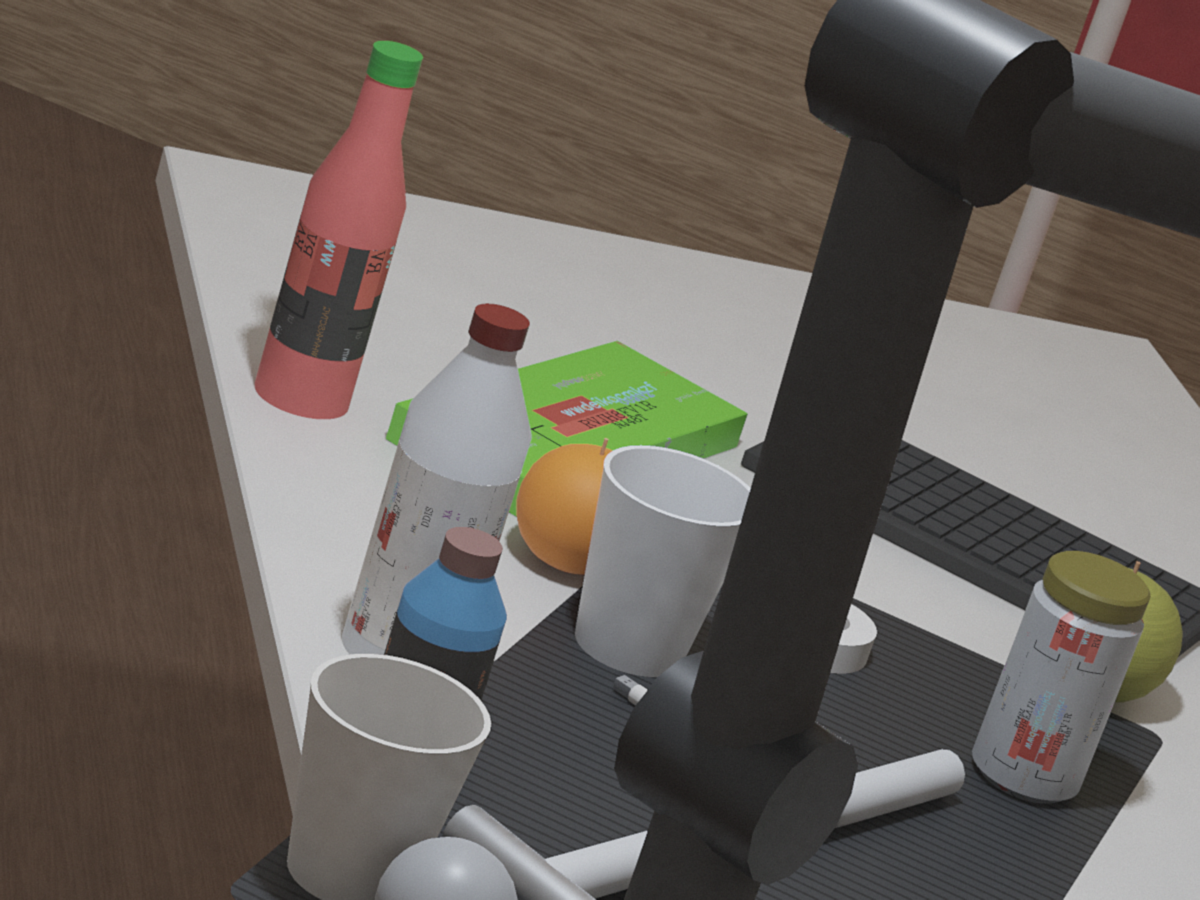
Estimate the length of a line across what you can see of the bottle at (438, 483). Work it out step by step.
Physical size ~ 6.6 cm
Opposite edges: (390, 469), (510, 505)
Apparent size = sqrt((510 - 390)**2 + (505 - 469)**2) = 125 px
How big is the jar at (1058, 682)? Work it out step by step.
Physical size ~ 14.1 cm
Opposite edges: (1014, 796), (1108, 559)
Apparent size = sqrt((1108 - 1014)**2 + (796 - 559)**2) = 255 px
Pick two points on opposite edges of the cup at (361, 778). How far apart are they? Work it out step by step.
Physical size ~ 7.6 cm
Opposite edges: (299, 770), (459, 791)
Apparent size = sqrt((459 - 299)**2 + (791 - 770)**2) = 161 px
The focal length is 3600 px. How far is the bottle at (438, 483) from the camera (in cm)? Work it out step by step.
Depth = focal length * physical size / apparent size = 3600 * 6.6 / 125 = 190.1 cm
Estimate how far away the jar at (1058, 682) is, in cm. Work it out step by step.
Depth = focal length * physical size / apparent size = 3600 * 14.1 / 255 = 199.1 cm
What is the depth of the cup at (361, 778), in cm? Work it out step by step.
Depth = focal length * physical size / apparent size = 3600 * 7.6 / 161 = 169.9 cm
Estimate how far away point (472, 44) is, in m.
4.422
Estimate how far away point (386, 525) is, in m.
1.901
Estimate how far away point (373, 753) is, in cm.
165.7
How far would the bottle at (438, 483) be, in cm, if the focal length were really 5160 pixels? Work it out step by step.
Depth = focal length * physical size / apparent size = 5160 * 6.6 / 125 = 272.4 cm
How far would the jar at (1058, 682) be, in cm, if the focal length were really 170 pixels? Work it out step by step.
Depth = focal length * physical size / apparent size = 170 * 14.1 / 255 = 9.4 cm
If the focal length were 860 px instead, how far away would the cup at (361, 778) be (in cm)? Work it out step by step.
Depth = focal length * physical size / apparent size = 860 * 7.6 / 161 = 40.6 cm
